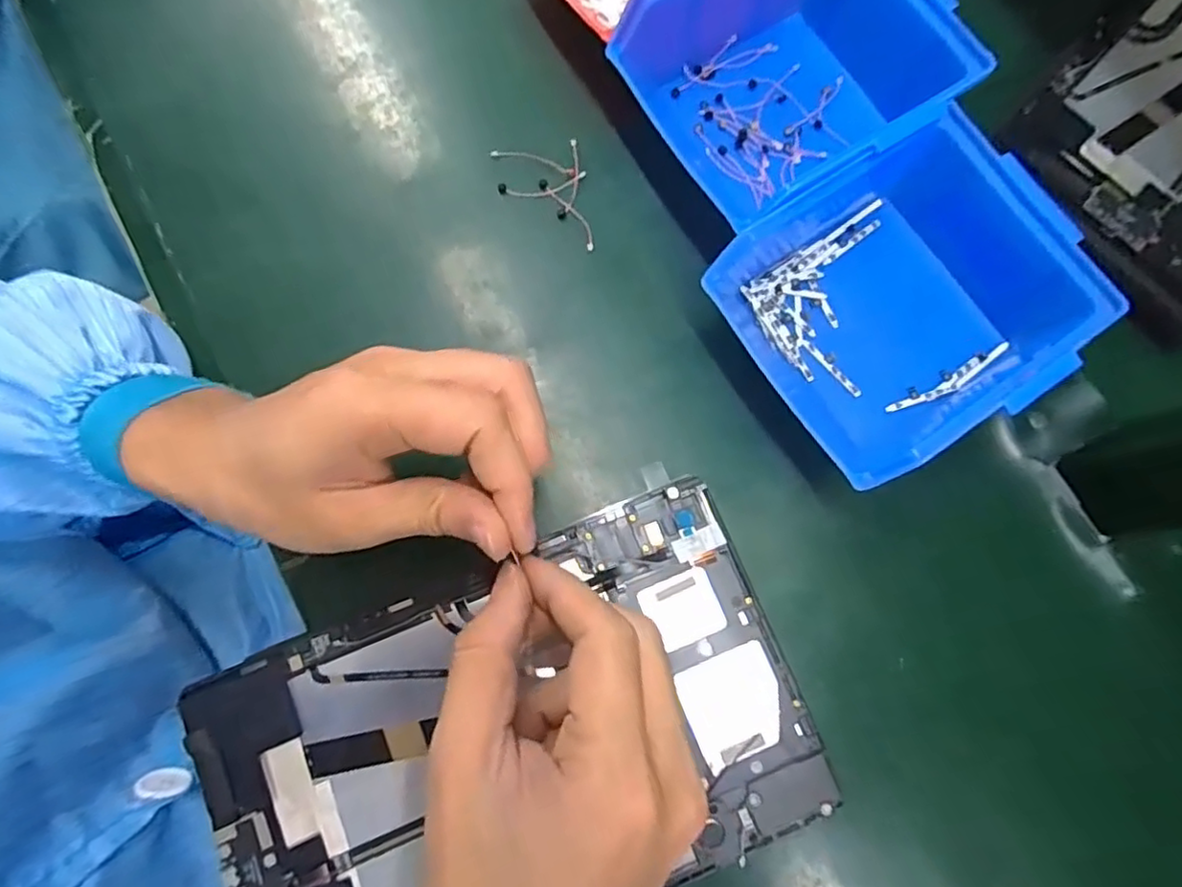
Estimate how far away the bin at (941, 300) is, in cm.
30.0
